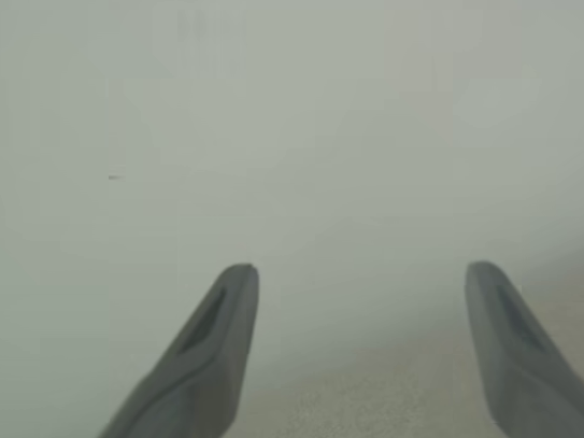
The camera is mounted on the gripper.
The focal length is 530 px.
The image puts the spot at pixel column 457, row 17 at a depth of 447 millimetres.
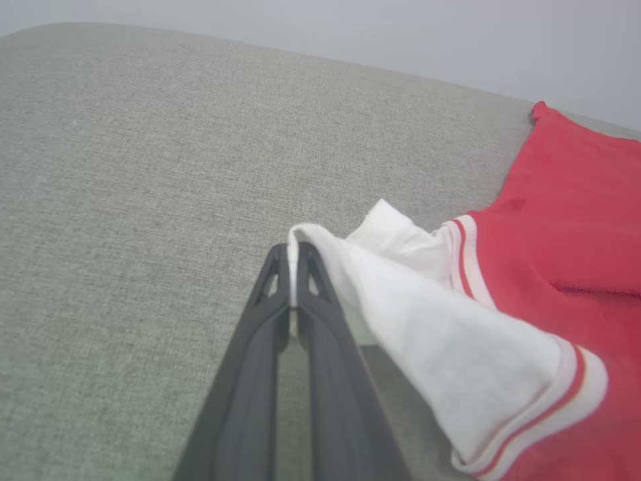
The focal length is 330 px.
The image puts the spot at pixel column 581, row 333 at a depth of 154 millimetres.
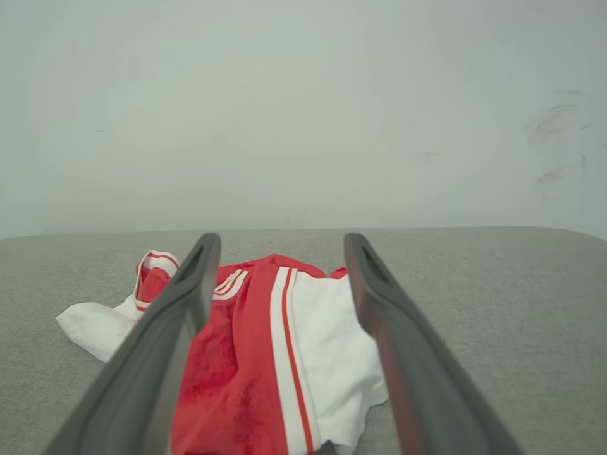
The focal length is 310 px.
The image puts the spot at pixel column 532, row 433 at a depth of 198 millimetres.
